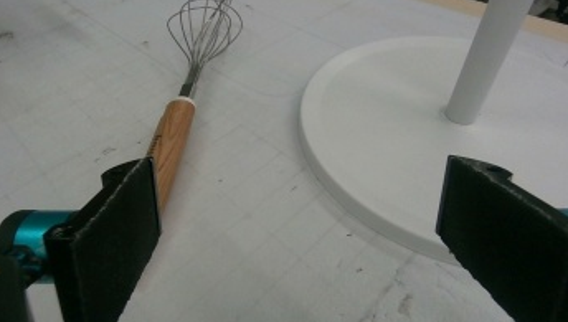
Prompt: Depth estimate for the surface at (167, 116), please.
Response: around 22 cm

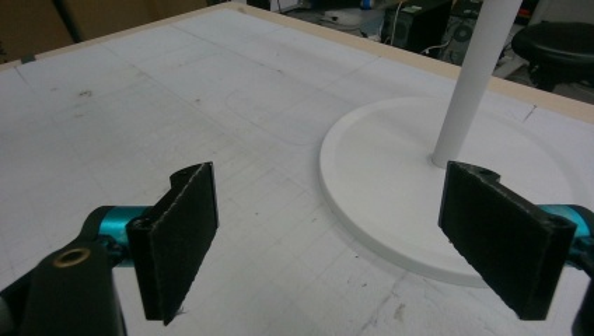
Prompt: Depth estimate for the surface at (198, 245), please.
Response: around 9 cm

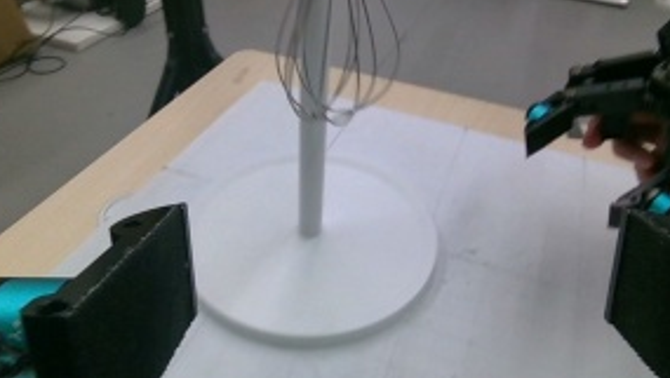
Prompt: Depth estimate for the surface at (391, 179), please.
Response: around 47 cm

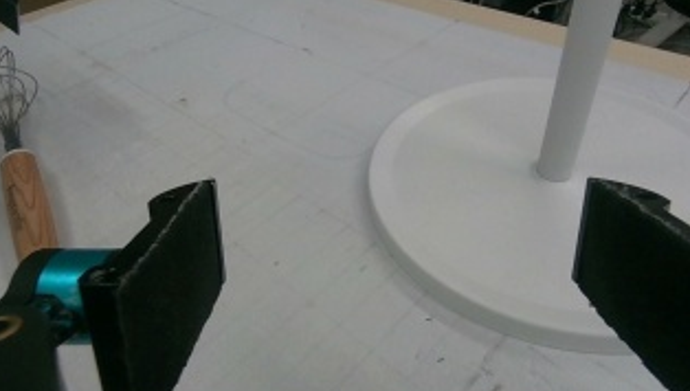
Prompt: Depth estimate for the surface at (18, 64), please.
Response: around 45 cm

